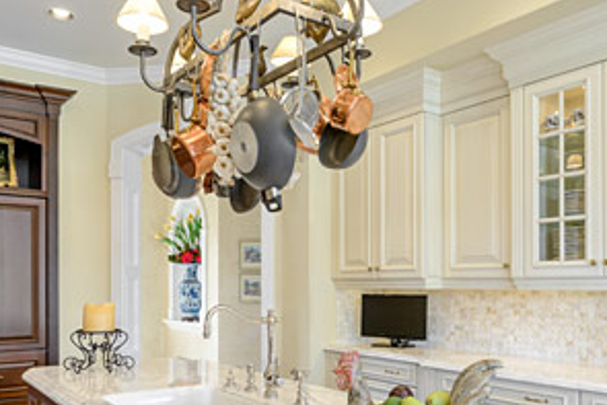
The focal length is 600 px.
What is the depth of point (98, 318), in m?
2.69
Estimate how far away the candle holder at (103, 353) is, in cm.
270.5
